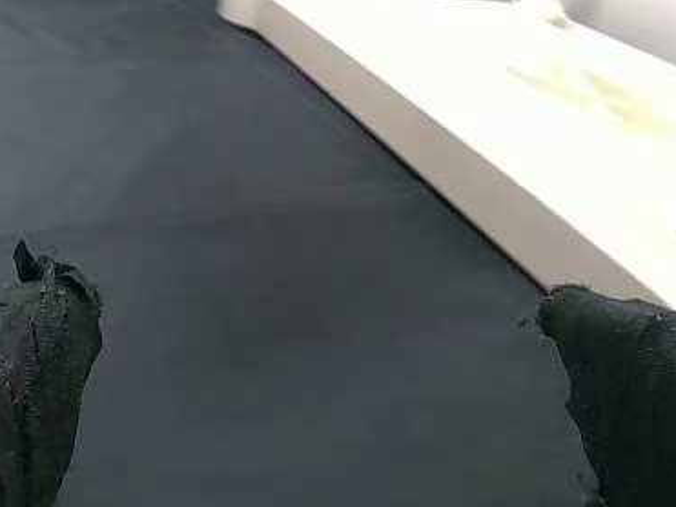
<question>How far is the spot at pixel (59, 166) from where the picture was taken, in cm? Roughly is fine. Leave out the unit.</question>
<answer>31</answer>
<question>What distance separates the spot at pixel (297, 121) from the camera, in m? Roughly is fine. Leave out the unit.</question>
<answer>0.42</answer>
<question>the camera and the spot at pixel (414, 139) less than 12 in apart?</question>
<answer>Nope</answer>
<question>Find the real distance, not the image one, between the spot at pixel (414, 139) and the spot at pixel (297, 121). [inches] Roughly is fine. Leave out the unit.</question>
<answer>3</answer>
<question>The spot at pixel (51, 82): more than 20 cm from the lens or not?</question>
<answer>Yep</answer>
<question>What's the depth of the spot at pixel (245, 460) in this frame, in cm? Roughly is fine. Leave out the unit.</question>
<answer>20</answer>
